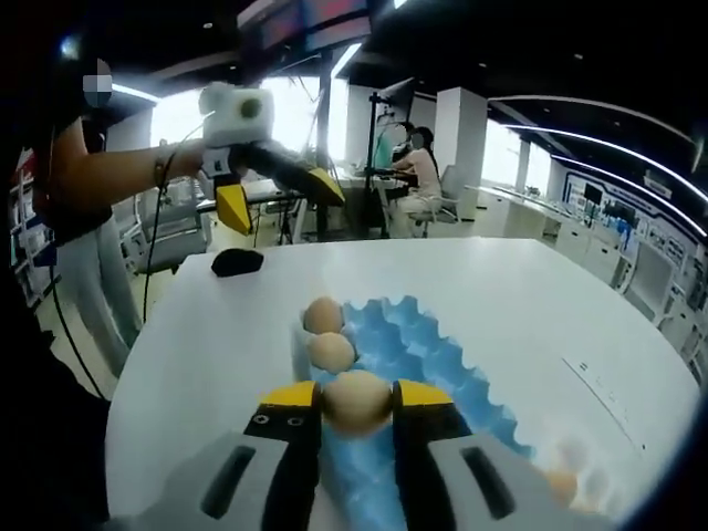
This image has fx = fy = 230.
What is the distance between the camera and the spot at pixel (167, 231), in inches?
51.4 inches

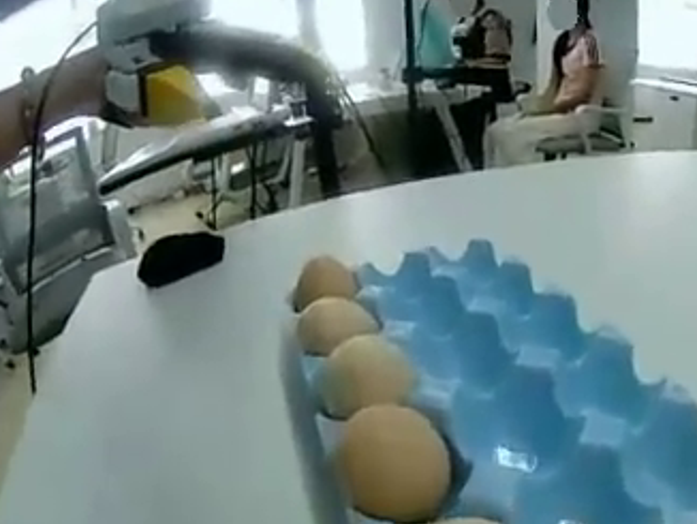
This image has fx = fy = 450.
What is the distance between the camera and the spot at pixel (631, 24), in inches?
130.8 inches

